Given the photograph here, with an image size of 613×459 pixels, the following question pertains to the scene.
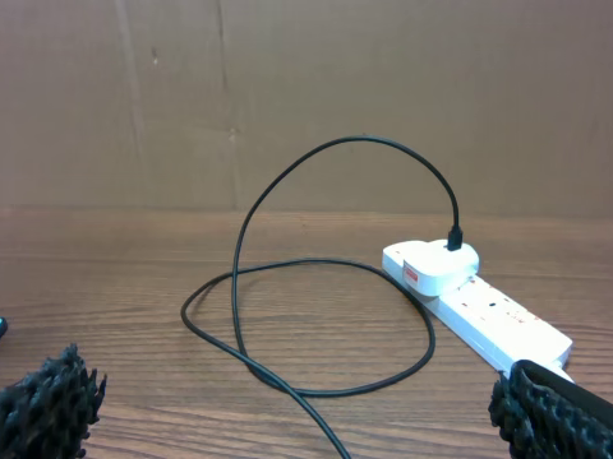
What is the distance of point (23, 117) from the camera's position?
0.62 meters

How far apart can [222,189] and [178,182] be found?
0.233 feet

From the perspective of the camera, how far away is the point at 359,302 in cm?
42.2

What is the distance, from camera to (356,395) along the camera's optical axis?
316mm

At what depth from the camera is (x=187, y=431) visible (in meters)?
0.29

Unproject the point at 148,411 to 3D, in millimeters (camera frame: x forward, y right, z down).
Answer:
(309, -118, 136)

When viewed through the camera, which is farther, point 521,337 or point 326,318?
point 326,318

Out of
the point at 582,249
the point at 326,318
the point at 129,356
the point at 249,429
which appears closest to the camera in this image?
the point at 249,429

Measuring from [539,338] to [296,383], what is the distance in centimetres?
19.6

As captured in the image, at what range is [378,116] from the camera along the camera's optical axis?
56.8cm

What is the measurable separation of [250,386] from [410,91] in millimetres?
422

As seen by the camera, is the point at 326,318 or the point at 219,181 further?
the point at 219,181

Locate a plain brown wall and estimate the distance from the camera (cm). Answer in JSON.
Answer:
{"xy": [414, 103], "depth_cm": 55.6}

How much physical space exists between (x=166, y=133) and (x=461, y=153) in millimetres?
426

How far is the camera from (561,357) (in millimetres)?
312

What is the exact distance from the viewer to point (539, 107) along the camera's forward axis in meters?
0.54

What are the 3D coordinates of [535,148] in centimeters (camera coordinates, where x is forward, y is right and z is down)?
(56.1, 31.2, -11.1)

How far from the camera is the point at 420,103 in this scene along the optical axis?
0.56 m
